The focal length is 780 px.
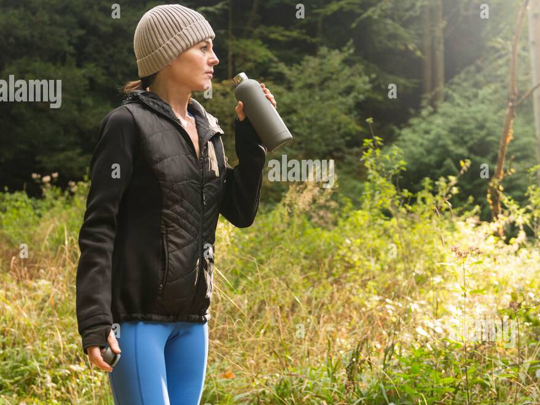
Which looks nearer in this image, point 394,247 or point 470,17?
point 394,247

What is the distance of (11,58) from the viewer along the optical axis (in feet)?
55.4

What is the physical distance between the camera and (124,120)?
2.21 metres

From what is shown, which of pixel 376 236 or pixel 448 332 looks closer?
pixel 448 332

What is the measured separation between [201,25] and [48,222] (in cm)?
725

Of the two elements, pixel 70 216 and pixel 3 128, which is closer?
pixel 70 216

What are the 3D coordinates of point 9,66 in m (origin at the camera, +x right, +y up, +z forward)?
(-5.51, 2.89, 16.66)

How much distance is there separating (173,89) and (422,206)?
5.34 m

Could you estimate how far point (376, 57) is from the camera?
21000mm

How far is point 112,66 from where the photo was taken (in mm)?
17301

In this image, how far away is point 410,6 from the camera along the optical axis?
20167 millimetres

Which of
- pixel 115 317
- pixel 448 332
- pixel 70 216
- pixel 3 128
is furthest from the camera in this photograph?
pixel 3 128

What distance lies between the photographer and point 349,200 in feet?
31.3

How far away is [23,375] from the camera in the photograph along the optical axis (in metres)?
5.26

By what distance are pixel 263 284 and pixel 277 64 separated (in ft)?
40.7

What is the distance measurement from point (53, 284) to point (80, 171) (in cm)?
1062

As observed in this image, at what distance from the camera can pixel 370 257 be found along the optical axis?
5951 millimetres

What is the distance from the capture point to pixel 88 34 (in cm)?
1764

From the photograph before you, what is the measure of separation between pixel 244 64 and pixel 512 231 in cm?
871

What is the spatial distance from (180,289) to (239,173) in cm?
45

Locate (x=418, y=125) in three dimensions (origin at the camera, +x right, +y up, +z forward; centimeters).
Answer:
(307, 160, 1593)

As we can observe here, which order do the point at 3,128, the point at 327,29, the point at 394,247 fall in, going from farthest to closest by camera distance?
the point at 327,29
the point at 3,128
the point at 394,247

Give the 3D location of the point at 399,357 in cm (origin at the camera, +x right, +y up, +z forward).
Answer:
(63, -75, 375)
